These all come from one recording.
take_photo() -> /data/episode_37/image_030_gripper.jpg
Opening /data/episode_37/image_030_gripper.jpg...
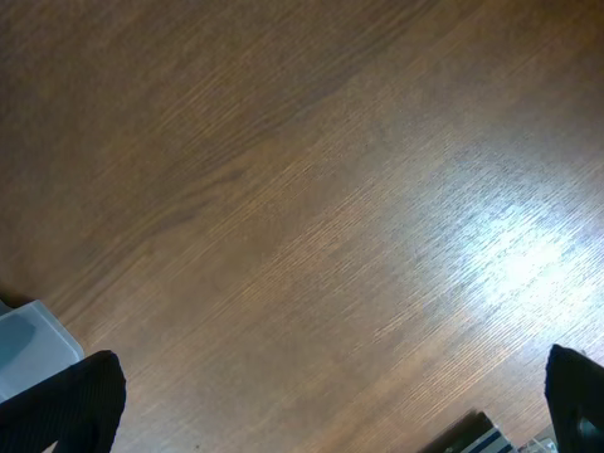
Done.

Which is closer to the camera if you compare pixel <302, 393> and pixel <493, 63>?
pixel <493, 63>
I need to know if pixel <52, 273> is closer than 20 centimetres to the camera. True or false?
false
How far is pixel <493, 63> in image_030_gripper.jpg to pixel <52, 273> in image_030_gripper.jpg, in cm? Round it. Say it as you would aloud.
forty centimetres
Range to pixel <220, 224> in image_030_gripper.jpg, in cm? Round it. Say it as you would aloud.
thirty-four centimetres
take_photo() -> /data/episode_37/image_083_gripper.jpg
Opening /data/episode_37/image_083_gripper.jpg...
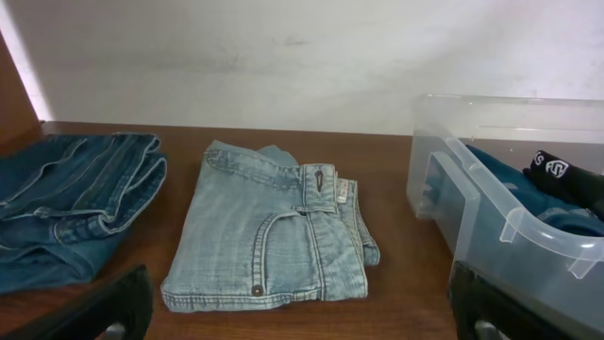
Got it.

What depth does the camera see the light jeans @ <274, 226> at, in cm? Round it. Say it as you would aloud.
thirty-one centimetres
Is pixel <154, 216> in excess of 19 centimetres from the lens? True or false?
true
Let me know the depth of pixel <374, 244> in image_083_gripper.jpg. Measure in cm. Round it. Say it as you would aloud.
thirty-one centimetres
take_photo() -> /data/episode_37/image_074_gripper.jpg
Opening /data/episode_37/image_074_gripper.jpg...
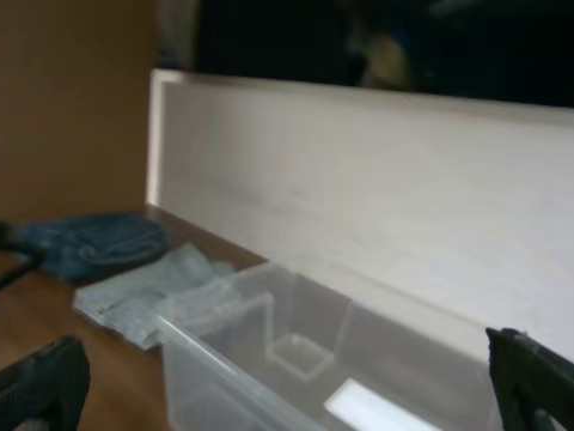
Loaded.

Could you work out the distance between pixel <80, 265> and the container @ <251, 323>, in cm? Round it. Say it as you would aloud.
thirty-six centimetres
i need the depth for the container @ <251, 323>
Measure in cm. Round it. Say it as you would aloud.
forty-nine centimetres
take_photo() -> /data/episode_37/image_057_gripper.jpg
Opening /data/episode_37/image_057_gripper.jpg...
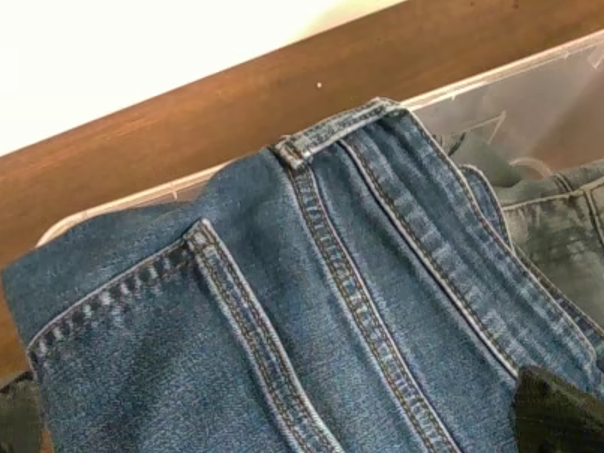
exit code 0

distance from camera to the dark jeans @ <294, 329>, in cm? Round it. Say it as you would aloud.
twenty-one centimetres
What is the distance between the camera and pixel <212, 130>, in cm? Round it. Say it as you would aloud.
forty-one centimetres
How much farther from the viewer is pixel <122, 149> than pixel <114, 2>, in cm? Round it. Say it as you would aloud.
seven centimetres
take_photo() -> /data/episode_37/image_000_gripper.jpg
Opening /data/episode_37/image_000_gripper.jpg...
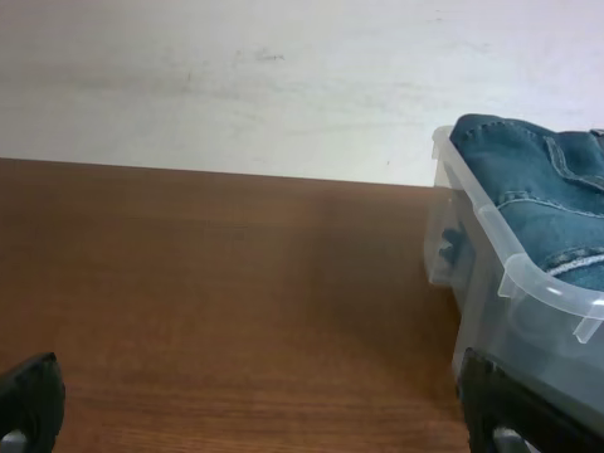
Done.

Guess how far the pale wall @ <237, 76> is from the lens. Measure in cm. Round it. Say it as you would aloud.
fifty-six centimetres
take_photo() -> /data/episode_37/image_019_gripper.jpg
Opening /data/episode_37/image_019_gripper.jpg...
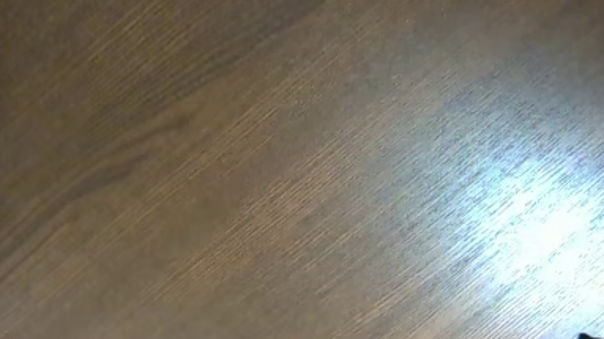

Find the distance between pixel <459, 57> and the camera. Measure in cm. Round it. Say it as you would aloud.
thirty-four centimetres
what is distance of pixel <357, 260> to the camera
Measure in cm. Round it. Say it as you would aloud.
thirty-six centimetres
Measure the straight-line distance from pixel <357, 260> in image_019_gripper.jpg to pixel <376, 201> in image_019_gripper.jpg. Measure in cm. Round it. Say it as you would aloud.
four centimetres
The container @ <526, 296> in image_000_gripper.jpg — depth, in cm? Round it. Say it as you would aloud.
twenty-one centimetres
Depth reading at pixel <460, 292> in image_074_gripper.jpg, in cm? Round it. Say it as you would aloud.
sixty-four centimetres
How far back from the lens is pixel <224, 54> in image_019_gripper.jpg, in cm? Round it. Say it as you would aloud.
thirty-two centimetres
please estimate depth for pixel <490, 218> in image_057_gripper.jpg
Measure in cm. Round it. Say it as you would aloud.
twenty-three centimetres
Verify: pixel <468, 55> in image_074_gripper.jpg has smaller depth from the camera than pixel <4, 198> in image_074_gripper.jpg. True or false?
true
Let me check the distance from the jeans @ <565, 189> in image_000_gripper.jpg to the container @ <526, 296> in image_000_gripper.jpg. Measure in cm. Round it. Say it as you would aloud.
thirteen centimetres
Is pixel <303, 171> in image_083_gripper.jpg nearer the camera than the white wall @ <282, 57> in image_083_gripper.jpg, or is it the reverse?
pixel <303, 171> in image_083_gripper.jpg
